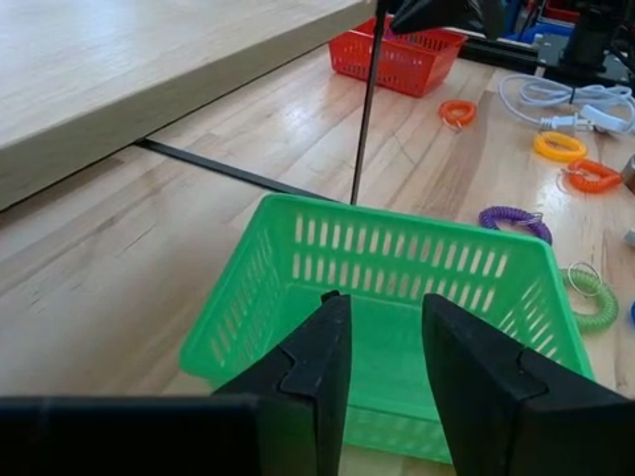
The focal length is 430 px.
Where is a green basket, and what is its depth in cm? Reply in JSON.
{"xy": [386, 271], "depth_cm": 24.7}
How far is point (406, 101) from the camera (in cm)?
50.9
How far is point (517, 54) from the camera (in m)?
0.65
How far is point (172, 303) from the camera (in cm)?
24.7
